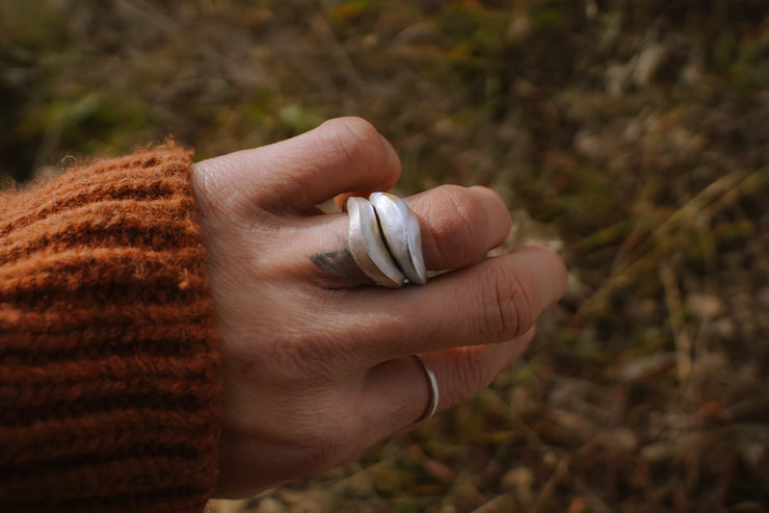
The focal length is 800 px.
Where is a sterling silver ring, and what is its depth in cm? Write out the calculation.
Location: (386, 240)
Edges: (362, 198), (408, 282)
Size in the image = √((408 − 362)² + (282 − 198)²) = 96 px
Actual size ≈ 2.2 cm
Distance = focal length × actual size ÷ size in the image = 800 × 2.2 ÷ 96 = 18.3 cm
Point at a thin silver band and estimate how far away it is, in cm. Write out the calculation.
Location: (432, 390)
Edges: (421, 355), (430, 416)
Size in the image = √((430 − 421)² + (416 − 355)²) = 62 px
Actual size ≈ 1.6 cm
Distance = focal length × actual size ÷ size in the image = 800 × 1.6 ÷ 62 = 20.6 cm
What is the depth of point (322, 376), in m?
0.195
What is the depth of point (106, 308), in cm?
17.1
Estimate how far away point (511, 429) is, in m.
0.270
